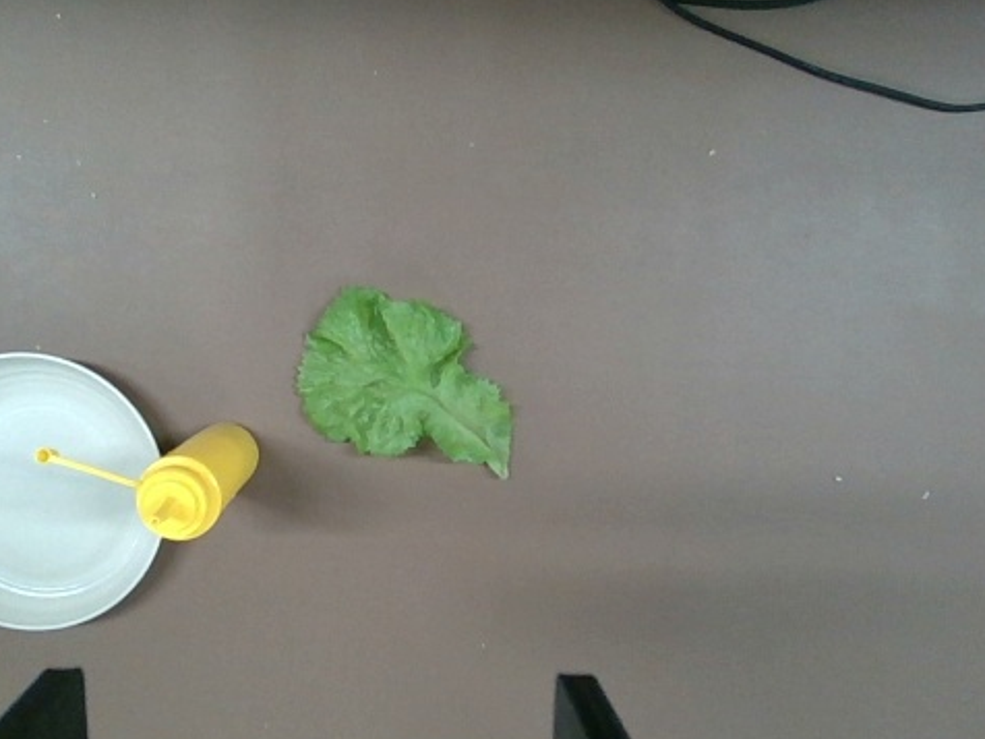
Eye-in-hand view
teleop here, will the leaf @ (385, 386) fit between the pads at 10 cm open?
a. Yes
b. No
b.
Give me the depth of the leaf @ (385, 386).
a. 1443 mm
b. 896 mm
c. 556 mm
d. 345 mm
c.
